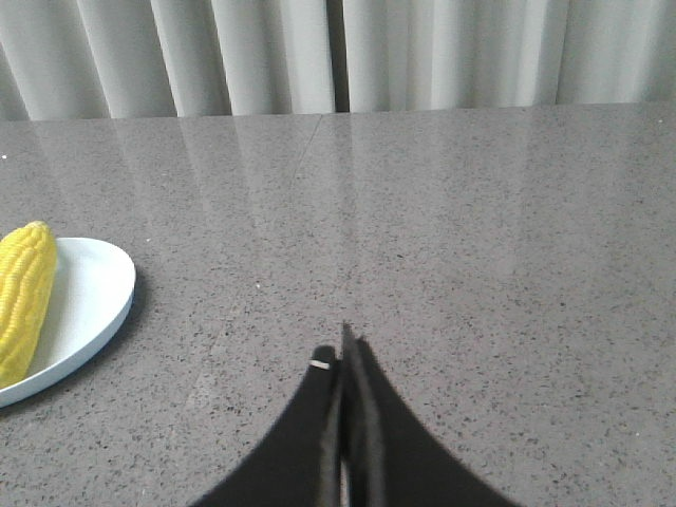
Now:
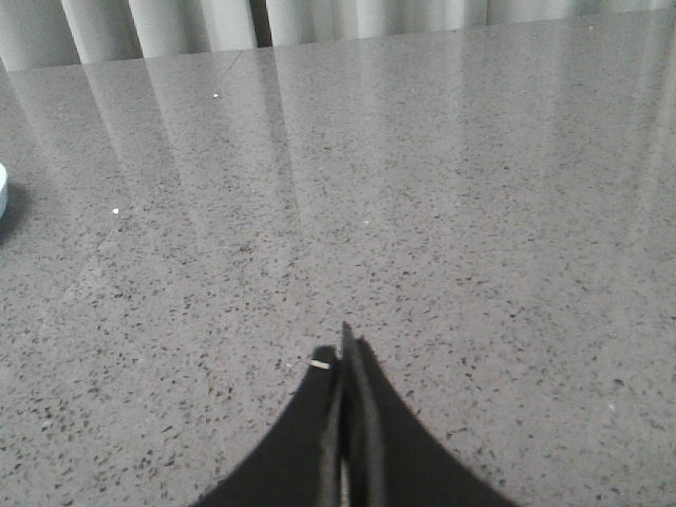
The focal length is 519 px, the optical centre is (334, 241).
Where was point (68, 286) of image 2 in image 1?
[189, 392]
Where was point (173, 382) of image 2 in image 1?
out of view
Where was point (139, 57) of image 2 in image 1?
[229, 114]
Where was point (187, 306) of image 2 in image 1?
hidden
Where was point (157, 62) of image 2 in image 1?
[245, 123]
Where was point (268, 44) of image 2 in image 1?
[346, 108]
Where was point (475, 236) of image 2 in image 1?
[530, 384]
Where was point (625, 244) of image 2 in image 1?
[662, 413]
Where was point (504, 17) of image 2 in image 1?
[574, 97]
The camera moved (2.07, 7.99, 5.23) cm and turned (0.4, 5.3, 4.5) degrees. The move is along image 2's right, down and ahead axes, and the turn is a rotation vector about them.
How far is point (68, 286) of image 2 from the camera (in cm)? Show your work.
In image 1: (189, 392)
Lens distortion: small
Corrected for the turn = (189, 392) rotated by (-0.4, -5.3, -4.5) degrees = (148, 414)
Disparity in y = 414 - 286 = 128 px
Pixels from centre = 414 - 241 = 173 px
Depth = (focal length * move down - pixels from centre * move ahead) / disparity = (519 * 7.99 - 173 * 5.23) / 128 = (4146.81 - 904.79) / 128 = 3242.02 / 128 = 25.3 cm
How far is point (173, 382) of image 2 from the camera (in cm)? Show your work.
In image 1: out of view, so can't triangulate
Depth by eye ~ 19.6 cm
